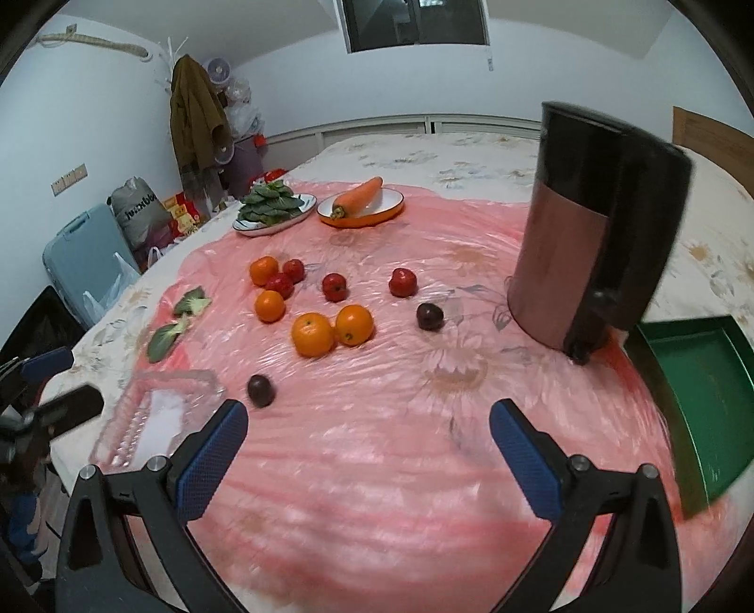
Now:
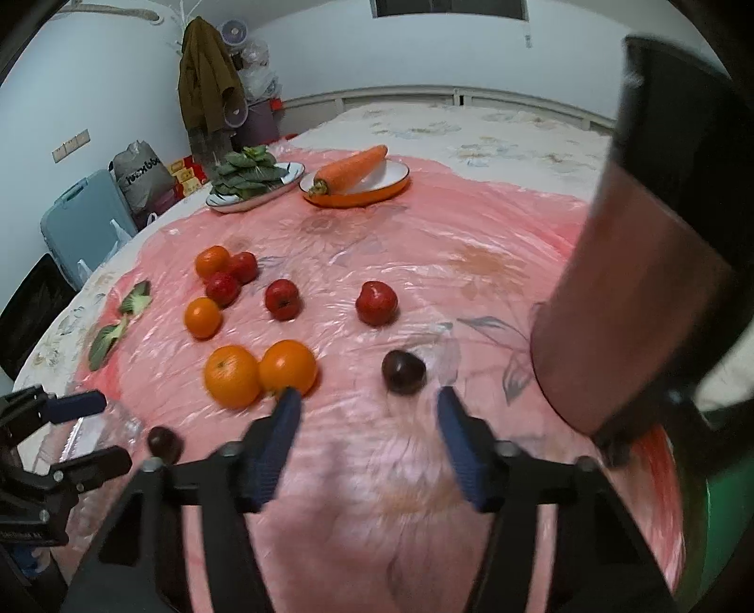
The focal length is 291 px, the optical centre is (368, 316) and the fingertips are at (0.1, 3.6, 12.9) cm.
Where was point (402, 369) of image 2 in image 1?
[430, 313]
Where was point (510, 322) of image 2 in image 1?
[491, 288]
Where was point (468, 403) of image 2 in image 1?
[473, 330]
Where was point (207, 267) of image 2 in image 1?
[263, 271]
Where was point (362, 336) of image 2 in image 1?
[397, 303]
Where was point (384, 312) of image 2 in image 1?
[410, 286]
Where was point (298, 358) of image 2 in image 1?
[362, 313]
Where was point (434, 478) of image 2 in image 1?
[463, 371]
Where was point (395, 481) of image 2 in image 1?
[440, 374]
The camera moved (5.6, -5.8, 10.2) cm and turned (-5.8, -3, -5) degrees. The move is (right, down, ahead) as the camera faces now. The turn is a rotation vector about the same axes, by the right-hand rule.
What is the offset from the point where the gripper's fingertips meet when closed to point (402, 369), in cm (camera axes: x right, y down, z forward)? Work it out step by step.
In image 1: (430, 313)
Lens distortion: small
Corrected for the turn = (430, 313) rotated by (5.8, 3, 5) degrees = (448, 289)
Parallax in y = 289 − 369 = -80 px
Pixels from centre = 289 − 316 = -27 px
Depth = (focal length × move down − pixels from centre × move ahead) ÷ parallax = (291 × (-5.8) − (-27) × 10.2) ÷ (-80) = (-1687.8 − (-275.4)) ÷ (-80) = -1412.4 ÷ (-80) = 17.7 cm
Right of the camera = (x − centre x) × depth ÷ focal length = (402 − 368) × 17.7 ÷ 291 = 2.1 cm
Down from the camera = (y − centre y) × depth ÷ focal length = (369 − 316) × 17.7 ÷ 291 = 3.2 cm
From the fingertips = (right, down, depth) − fingertips = (2.1, 3.2, 17.7) − (0.1, 3.6, 12.9) = (2.0, -0.4, 4.8) cm
Between the fingers? no
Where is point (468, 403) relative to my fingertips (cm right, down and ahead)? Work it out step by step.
In image 1: (473, 330)
Lens distortion: small
Corrected for the turn = (473, 330) rotated by (5.8, 3, 5) degrees = (490, 310)
Parallax in y = 310 − 403 = -93 px
Pixels from centre = 310 − 316 = -6 px
Depth = (focal length × move down − pixels from centre × move ahead) ÷ parallax = (291 × (-5.8) − (-6) × 10.2) ÷ (-93) = (-1687.8 − (-61.2)) ÷ (-93) = -1626.6 ÷ (-93) = 17.5 cm
Right of the camera ≈ 6.4 cm
Down from the camera ≈ 5.6 cm
From the fingertips = (right, down, depth) − fingertips = (6.4, 5.6, 17.5) − (0.1, 3.6, 12.9) = (6.3, 2.0, 4.6) cm
Between the fingers? no
